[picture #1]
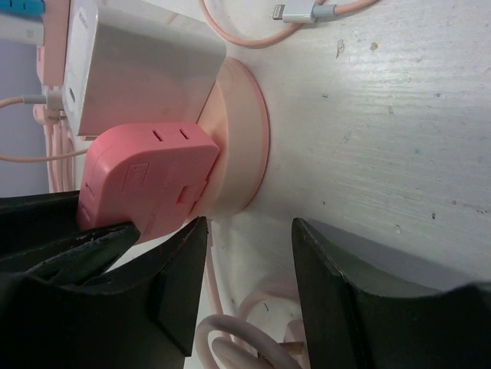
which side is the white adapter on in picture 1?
left

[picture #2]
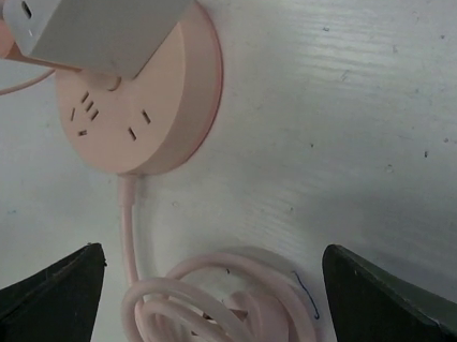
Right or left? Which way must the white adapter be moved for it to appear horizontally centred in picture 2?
right

